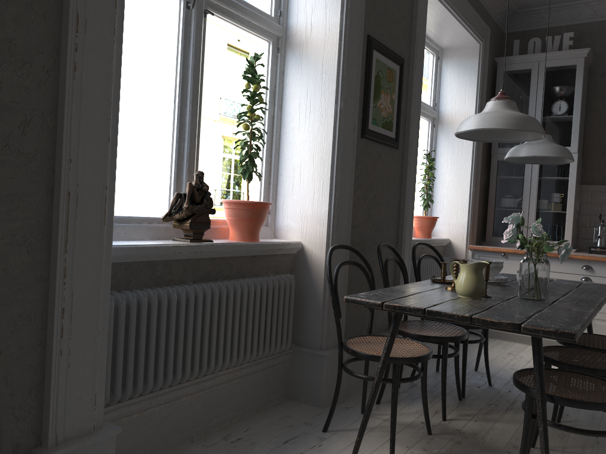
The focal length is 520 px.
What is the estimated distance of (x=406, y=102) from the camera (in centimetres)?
367

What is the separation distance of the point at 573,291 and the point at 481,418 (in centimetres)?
86

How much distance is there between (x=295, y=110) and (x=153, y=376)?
5.42ft

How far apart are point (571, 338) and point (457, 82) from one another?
379 centimetres

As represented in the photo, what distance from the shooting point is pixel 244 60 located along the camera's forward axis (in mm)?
8011

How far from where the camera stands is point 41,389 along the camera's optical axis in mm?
1586

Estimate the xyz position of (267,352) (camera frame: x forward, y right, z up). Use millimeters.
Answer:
(2697, -301, -644)

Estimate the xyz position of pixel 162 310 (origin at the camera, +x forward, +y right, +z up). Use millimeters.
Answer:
(2105, -655, -336)

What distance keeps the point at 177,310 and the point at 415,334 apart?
131cm

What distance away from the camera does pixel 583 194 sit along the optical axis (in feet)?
17.1

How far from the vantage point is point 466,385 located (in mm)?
3433

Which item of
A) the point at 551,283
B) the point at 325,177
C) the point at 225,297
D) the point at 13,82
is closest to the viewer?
the point at 13,82

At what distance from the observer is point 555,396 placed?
1946 mm

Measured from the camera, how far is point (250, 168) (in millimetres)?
2670

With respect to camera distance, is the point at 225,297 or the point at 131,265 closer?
the point at 131,265

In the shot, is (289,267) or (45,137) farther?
(289,267)

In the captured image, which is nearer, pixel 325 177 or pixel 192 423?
pixel 192 423

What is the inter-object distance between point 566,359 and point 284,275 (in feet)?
4.81

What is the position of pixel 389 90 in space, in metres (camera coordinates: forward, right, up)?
(3.42, 0.42, 0.89)

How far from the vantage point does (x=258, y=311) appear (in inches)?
103

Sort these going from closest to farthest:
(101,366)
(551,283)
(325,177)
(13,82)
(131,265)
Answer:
(13,82) < (101,366) < (131,265) < (325,177) < (551,283)

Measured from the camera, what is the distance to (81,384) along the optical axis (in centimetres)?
167

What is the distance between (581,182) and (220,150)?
4.84 meters
